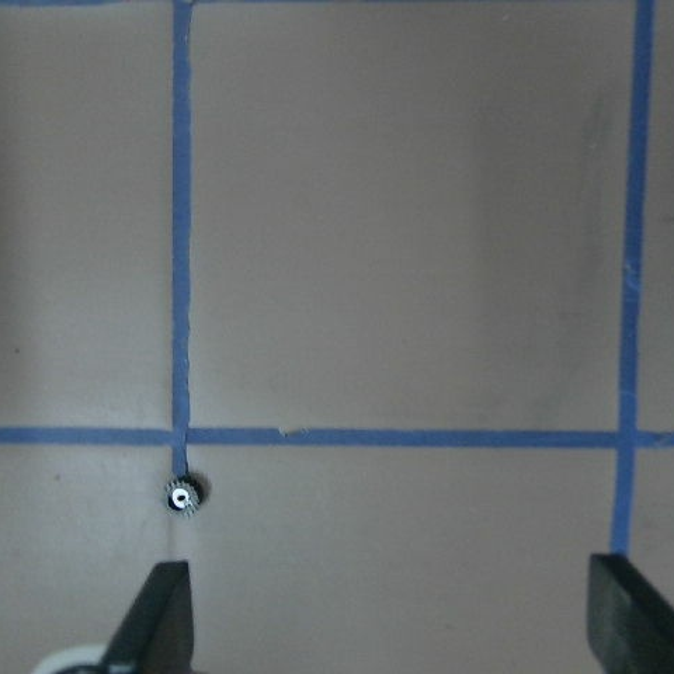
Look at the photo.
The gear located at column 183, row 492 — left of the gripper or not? yep
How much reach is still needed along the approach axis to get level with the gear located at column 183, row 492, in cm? 19.9
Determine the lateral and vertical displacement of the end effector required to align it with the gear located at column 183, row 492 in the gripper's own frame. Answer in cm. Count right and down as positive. [-9.8, 5.1]
